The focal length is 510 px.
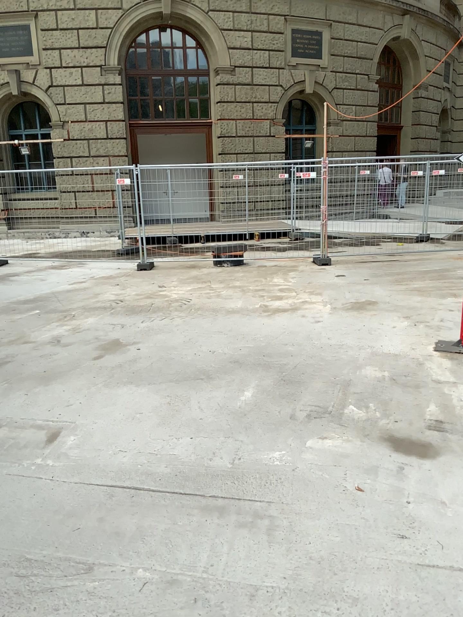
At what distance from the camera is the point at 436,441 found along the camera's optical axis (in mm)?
2934

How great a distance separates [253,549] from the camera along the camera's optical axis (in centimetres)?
206

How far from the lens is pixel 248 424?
3.17m

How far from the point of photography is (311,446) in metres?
2.88

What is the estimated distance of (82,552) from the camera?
207 cm

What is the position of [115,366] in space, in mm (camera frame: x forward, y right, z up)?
(4277, -976, -499)

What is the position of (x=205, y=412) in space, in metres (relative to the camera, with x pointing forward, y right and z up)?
(3.36, -0.18, -0.69)

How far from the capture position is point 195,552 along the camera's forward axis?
2055 millimetres

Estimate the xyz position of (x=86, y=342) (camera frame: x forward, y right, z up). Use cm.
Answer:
(491, -140, -34)

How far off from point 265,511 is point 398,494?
65cm

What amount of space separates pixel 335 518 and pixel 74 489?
49.1 inches

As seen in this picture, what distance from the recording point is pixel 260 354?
178 inches

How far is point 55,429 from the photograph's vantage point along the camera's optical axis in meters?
3.15

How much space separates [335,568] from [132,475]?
1129mm

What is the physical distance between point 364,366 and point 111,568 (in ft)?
9.02

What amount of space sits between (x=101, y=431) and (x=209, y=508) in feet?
3.45

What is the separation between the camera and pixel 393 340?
488 cm
